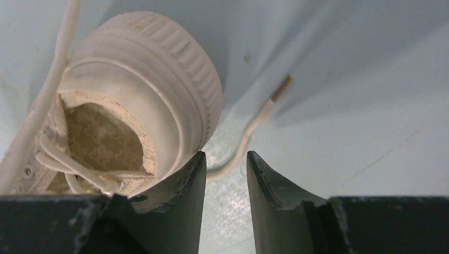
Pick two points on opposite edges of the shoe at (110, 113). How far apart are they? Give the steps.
Actual size ≈ 8.1 cm
Opposite edges: (58, 90), (196, 151)
Size in the image = √((196 − 58)² + (151 − 90)²) = 151 px
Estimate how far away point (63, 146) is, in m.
0.134
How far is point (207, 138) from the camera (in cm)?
15.1
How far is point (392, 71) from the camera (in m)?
0.119
